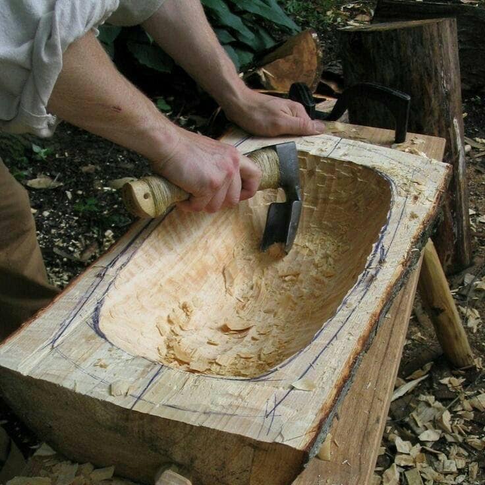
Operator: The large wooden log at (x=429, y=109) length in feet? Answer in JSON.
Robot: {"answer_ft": 1.6}
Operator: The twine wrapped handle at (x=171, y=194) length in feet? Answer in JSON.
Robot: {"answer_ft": 0.7}
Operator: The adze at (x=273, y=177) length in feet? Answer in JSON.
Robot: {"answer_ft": 0.9}
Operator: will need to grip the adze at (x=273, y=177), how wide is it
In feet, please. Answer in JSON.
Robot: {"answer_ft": 0.5}
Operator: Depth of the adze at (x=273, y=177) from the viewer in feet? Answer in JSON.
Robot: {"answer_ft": 4.6}
